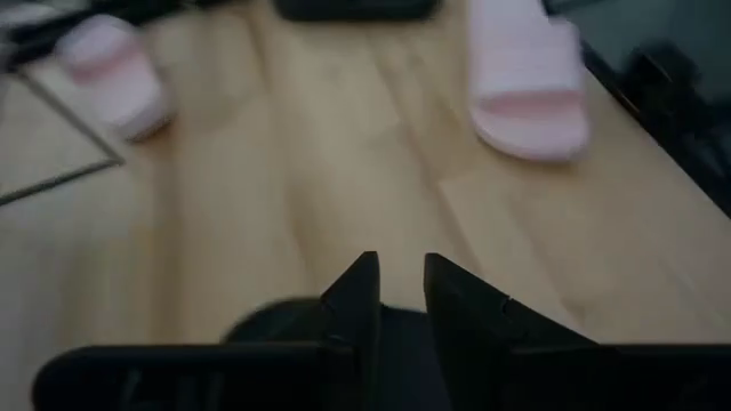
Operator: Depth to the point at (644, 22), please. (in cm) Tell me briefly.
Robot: The range from the camera to the point at (644, 22) is 40.5 centimetres.
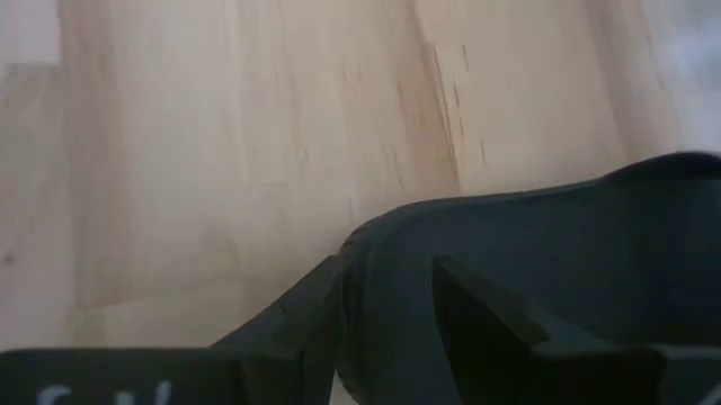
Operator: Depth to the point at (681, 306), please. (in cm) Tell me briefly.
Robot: The range from the camera to the point at (681, 306) is 16.8 centimetres.
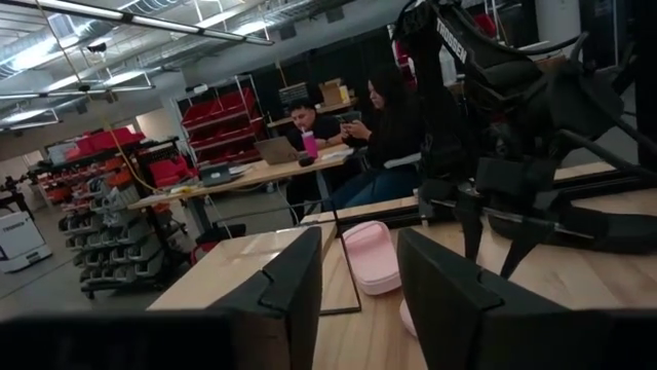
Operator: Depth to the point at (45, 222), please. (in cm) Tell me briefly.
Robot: The range from the camera to the point at (45, 222) is 468.6 centimetres.
